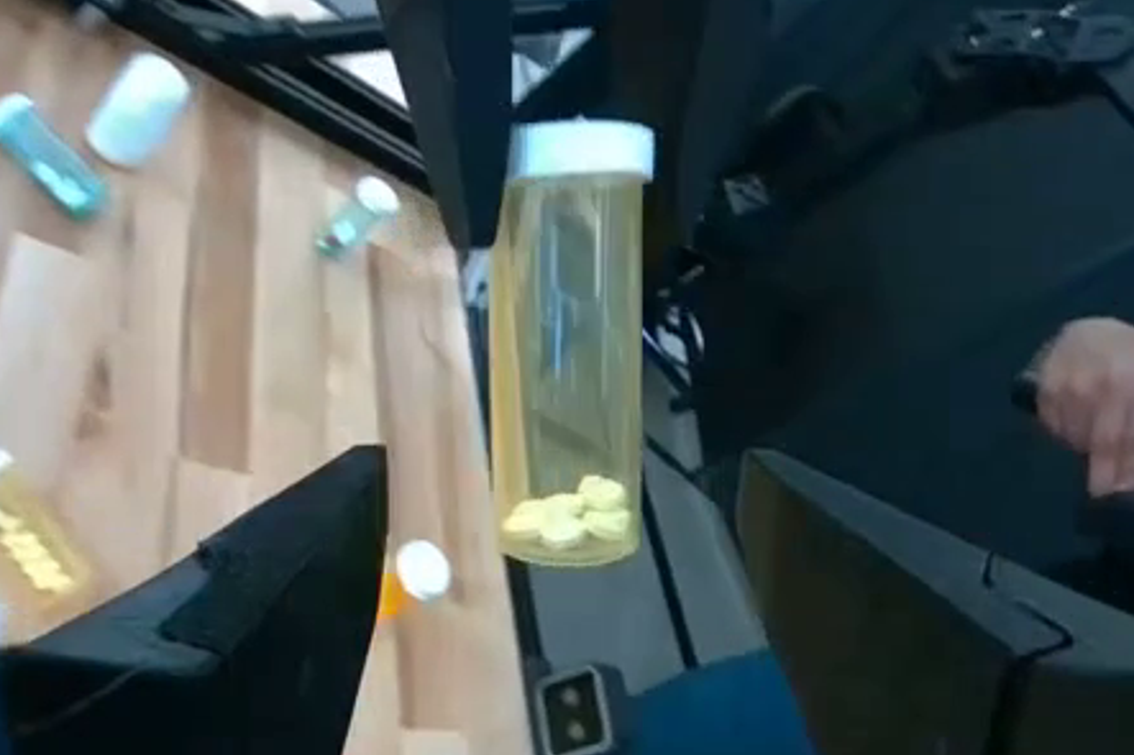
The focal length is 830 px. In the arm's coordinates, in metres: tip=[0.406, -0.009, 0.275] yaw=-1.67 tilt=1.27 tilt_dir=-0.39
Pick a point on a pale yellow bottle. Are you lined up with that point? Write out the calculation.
Pale yellow bottle: at (564, 277)
Going straight down, the gripper lands: below the picture
Error right in the picture ≈ -0.006 m
Error up in the picture ≈ 0.033 m
Picture right, in the arm's axes = (cos(yaw), sin(yaw)) = (cos(-1.67), sin(-1.67)) = (-0.099, -0.995)
Picture up, in the arm's axes = (-sin(yaw), cos(yaw)) = (0.995, -0.099)
Move = error right × picture right + error up × picture up = -0.006 × (-0.099, -0.995) + 0.033 × (0.995, -0.099) = (0.033, 0.003) m
Goal = tip + move = (0.406, -0.009) + (0.033, 0.003) = (0.439, -0.006) m
Length of the move = √(0.033² + 0.003²) = 0.033 m
Lined up (within 0.02 m)? 0.033 ≥ 0.02, so no
